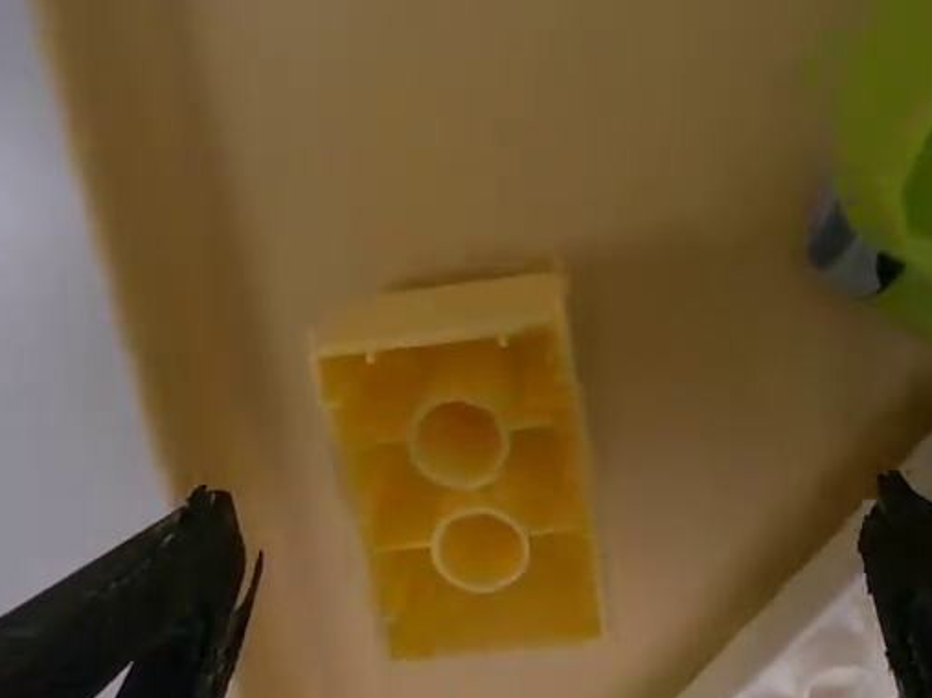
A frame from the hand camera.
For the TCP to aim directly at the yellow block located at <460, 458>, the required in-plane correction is 1.2 cm to the left and 0.5 cm up.
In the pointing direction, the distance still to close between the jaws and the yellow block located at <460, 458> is 0.9 cm.
